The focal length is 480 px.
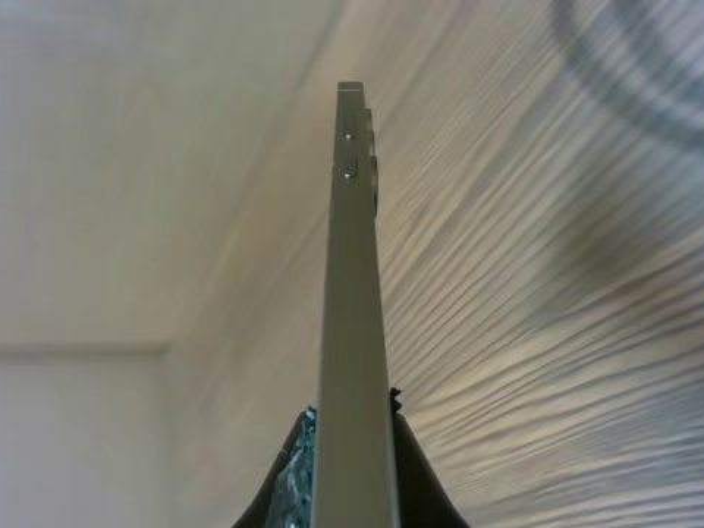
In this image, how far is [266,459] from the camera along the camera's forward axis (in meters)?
0.559

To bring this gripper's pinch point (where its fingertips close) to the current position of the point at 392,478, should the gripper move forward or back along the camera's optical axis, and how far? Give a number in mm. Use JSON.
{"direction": "back", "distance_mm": 31}

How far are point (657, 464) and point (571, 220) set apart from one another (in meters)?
0.120

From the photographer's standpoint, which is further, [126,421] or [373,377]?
[126,421]

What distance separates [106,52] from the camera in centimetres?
45.8

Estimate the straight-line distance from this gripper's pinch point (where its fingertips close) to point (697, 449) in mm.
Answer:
176

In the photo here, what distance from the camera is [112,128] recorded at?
53.0cm

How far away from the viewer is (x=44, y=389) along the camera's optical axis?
0.931 m

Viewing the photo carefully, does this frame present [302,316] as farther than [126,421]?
No

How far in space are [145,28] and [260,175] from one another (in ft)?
0.700

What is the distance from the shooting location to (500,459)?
0.905ft

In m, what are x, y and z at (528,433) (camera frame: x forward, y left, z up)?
(0.260, -0.098, -0.094)

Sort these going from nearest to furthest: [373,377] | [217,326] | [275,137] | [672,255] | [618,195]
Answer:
[373,377] < [672,255] < [618,195] < [275,137] < [217,326]

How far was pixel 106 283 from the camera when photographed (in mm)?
770

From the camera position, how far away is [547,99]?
260 millimetres

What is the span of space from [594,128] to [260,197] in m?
0.447

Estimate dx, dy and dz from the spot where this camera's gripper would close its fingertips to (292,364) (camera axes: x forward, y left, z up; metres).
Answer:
(0.417, 0.066, -0.073)

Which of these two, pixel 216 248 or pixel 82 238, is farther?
pixel 216 248

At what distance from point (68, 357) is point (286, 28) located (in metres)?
0.832

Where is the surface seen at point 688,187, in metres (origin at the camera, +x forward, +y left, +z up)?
(0.198, -0.145, 0.033)

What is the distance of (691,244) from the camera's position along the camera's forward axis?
19.6 centimetres

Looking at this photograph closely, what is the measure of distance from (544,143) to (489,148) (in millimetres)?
41

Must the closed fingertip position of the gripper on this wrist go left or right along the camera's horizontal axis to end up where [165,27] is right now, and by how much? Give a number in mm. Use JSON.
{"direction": "left", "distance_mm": 179}

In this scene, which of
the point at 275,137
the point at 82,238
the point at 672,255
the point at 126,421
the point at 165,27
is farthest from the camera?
the point at 126,421

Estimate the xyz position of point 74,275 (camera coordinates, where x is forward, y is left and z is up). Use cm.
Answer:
(73.3, 42.2, -1.7)

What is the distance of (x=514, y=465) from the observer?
268 millimetres

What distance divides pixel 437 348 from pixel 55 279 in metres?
0.654
